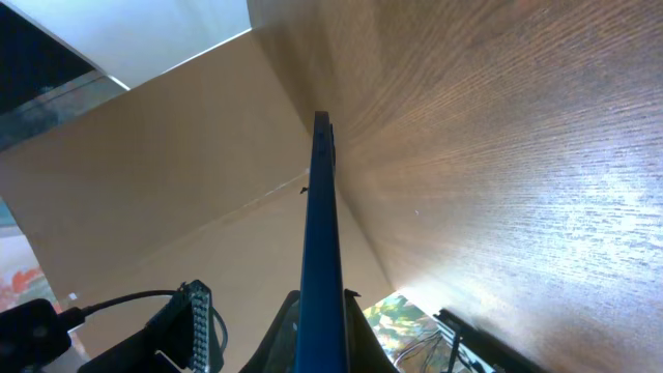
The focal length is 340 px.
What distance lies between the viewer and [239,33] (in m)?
0.887

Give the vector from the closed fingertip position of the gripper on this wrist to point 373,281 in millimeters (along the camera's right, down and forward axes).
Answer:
(121, 223, 813)

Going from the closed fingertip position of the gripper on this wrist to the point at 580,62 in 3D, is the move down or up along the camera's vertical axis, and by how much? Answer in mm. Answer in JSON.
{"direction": "up", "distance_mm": 92}

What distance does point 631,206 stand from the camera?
0.166m

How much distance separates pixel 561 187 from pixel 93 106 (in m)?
1.107

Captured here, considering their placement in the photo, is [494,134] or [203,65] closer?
[494,134]

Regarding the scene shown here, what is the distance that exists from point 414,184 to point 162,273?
76.7 centimetres

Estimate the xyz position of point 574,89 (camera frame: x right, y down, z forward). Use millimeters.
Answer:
(120, -47, 163)

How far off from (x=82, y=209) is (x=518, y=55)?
3.398ft

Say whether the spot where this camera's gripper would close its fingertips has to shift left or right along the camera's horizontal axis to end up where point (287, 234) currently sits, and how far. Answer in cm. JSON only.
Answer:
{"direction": "left", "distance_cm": 11.1}

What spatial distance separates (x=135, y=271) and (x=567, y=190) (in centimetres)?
97.8

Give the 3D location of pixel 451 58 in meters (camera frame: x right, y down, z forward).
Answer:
(0.086, -0.089, 0.234)

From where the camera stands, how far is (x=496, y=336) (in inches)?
16.08

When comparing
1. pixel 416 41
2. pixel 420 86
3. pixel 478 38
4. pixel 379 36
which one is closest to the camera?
pixel 478 38

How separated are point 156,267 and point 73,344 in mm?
711

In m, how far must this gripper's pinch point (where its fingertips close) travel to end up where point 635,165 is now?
0.161

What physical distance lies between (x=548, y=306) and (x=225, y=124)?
81.7 centimetres

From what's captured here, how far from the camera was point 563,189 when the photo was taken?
0.657 feet

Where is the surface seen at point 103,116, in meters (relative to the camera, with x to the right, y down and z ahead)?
(-0.596, -0.183, 0.881)

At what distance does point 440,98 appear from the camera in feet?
0.884

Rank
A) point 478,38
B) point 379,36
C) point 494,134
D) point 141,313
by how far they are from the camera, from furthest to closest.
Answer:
point 141,313 → point 379,36 → point 494,134 → point 478,38

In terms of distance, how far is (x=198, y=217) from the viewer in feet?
2.936

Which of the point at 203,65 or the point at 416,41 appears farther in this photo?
the point at 203,65

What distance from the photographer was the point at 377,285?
908 mm

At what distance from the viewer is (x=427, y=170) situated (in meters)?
0.356

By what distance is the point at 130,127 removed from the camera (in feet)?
2.904
